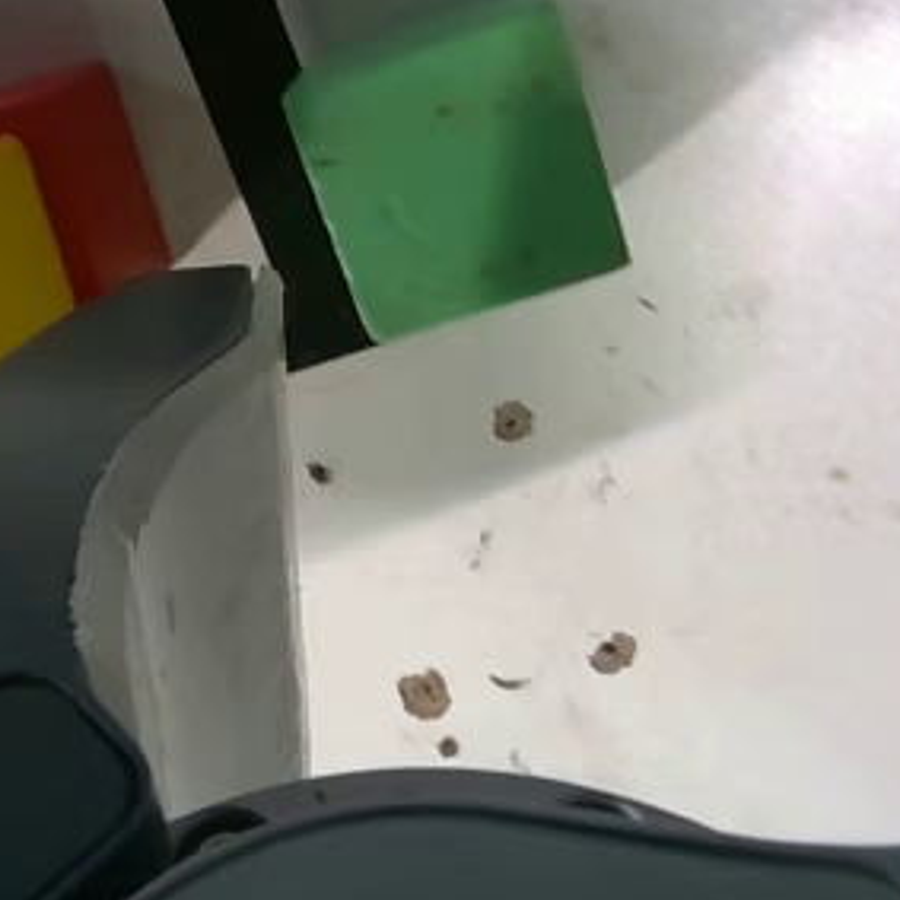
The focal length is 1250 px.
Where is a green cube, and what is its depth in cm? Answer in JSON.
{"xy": [437, 109], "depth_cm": 17.3}
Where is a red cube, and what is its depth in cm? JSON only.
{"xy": [68, 119], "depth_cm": 19.2}
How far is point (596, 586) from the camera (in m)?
0.244
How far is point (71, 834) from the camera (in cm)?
6.5
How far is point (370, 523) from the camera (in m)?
0.246
